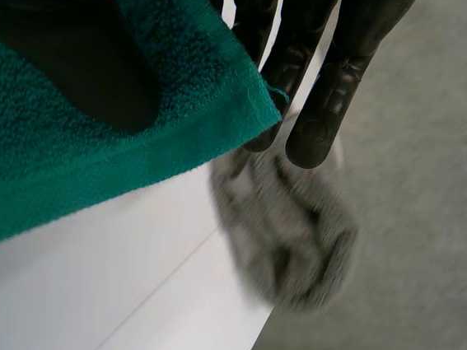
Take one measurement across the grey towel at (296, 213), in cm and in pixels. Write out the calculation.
Physical size ≈ 10.0 cm
Opposite edges: (228, 237), (343, 198)
Size in pixels = √((343 − 228)² + (237 − 198)²) = 121 px
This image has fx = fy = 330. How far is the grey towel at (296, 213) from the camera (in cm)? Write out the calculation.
Depth = focal length × physical size / size in pixels = 330 × 10.0 / 121 = 27.3 cm
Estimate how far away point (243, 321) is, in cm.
29.8
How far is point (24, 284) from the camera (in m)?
0.16
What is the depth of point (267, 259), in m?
0.29
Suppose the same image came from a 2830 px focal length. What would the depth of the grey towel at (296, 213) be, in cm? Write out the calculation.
Depth = focal length × physical size / size in pixels = 2830 × 10.0 / 121 = 233.9 cm
